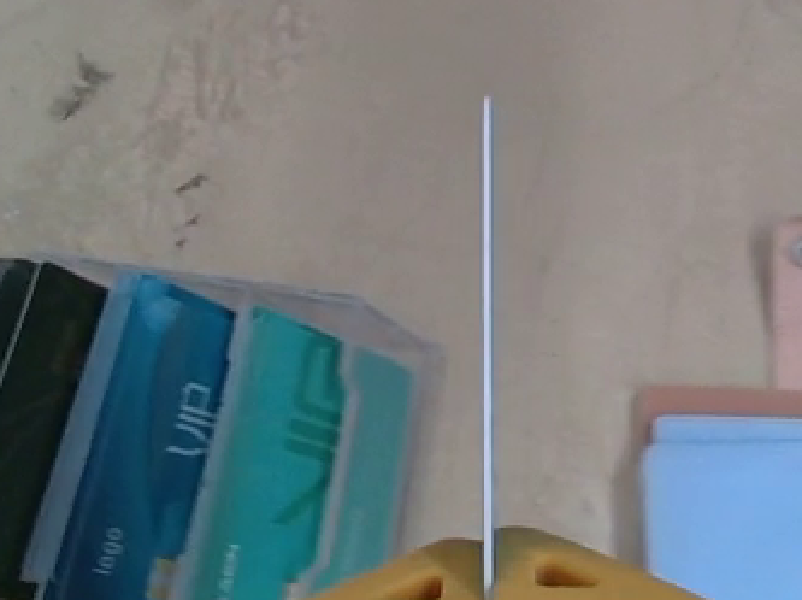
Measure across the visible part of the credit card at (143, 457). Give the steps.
Physical size ~ 3.1 cm
Edge pixels: (92, 442), (201, 475)
Size in the image = sqrt((201 - 92)**2 + (475 - 442)**2) = 114 px
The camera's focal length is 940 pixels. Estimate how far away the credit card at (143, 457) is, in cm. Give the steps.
Depth = focal length * physical size / size in the image = 940 * 3.1 / 114 = 25.6 cm
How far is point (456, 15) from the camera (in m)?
0.381
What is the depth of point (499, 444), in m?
0.300
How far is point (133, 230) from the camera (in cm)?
35.5
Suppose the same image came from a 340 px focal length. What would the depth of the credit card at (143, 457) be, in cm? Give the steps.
Depth = focal length * physical size / size in the image = 340 * 3.1 / 114 = 9.2 cm
